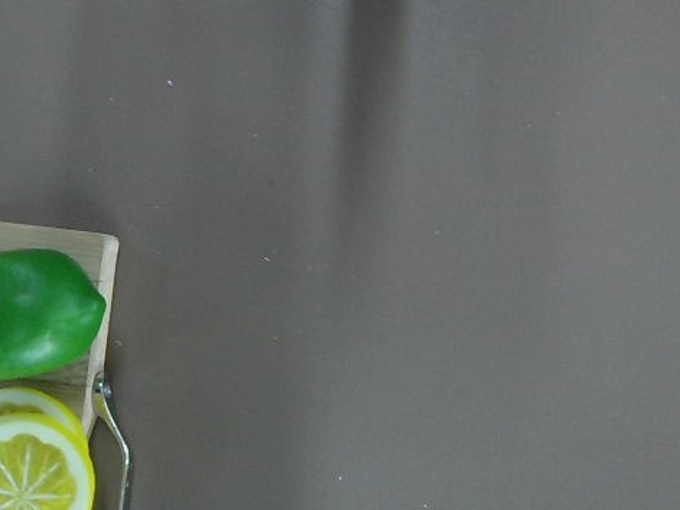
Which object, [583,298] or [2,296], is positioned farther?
[583,298]

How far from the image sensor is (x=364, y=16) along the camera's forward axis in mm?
304

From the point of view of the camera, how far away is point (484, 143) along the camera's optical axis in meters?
0.303

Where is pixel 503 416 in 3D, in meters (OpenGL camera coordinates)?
(0.073, -0.072, -0.300)

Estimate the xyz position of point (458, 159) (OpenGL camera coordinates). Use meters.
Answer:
(0.054, 0.043, -0.303)

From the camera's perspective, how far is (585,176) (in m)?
0.303

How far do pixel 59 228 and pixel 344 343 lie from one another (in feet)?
0.438

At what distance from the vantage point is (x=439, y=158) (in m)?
0.303

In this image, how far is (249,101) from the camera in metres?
0.303

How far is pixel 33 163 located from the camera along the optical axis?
0.302m

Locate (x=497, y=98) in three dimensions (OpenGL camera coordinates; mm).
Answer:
(72, 71, -303)

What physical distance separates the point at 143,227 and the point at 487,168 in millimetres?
158

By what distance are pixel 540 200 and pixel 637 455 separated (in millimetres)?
121

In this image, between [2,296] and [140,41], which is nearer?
[2,296]

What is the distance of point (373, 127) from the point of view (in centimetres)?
30.3

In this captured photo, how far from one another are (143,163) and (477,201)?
15.2cm

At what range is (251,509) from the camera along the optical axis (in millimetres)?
299

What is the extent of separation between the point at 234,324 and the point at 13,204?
11.5cm

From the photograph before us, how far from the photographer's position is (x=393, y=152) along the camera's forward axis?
30.3cm

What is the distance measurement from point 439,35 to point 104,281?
0.610 feet

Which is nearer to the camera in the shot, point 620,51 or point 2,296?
point 2,296
